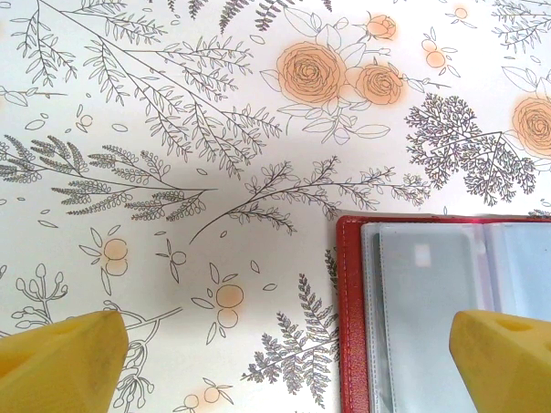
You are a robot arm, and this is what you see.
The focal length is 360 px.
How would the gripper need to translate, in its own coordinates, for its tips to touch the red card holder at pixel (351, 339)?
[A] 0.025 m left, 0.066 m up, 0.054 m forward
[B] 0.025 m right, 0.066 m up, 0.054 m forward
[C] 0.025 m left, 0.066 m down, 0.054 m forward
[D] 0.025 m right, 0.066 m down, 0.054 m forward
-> D
